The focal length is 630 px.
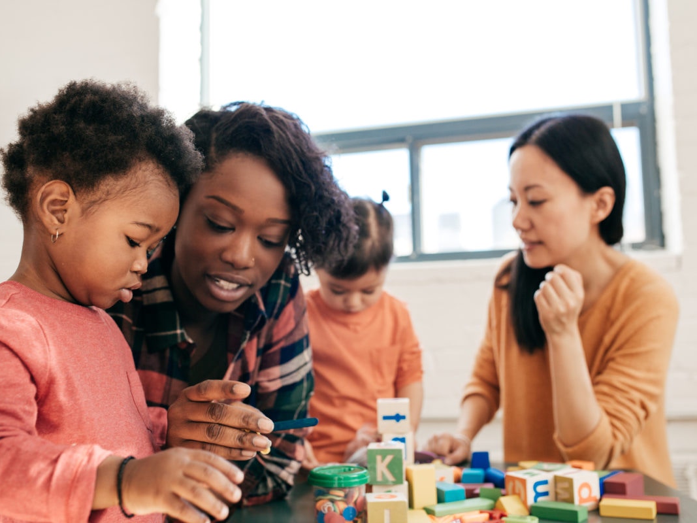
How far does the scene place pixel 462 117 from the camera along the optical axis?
2.19m

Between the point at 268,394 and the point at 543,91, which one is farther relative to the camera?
the point at 543,91

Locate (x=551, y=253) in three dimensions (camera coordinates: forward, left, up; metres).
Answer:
(1.33, -0.43, 0.02)

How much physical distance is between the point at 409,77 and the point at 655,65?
806 millimetres

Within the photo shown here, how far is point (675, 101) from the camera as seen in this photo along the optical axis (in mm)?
1867

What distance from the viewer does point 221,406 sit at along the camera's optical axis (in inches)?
25.2

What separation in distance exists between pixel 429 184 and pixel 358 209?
794mm

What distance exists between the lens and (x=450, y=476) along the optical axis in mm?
894

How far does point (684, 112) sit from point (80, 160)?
1.79 meters

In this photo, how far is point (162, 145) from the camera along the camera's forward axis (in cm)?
70

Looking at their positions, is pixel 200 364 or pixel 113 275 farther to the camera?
pixel 200 364

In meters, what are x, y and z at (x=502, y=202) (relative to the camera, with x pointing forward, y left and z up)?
(2.16, -0.53, 0.20)

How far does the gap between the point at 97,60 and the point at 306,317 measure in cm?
163

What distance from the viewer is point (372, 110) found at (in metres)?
2.29

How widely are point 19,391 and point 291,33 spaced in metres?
2.13

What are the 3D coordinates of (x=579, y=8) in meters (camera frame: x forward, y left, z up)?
(2.14, -0.79, 0.86)

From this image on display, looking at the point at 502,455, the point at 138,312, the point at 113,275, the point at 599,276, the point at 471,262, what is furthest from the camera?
the point at 471,262

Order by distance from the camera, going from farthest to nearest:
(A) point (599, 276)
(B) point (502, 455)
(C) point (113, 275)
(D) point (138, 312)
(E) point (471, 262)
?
(E) point (471, 262)
(B) point (502, 455)
(A) point (599, 276)
(D) point (138, 312)
(C) point (113, 275)

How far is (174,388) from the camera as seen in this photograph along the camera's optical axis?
0.94 m

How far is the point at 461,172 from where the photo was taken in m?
2.21

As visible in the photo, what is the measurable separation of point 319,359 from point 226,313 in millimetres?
481

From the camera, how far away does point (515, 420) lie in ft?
4.62

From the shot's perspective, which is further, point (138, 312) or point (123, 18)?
point (123, 18)
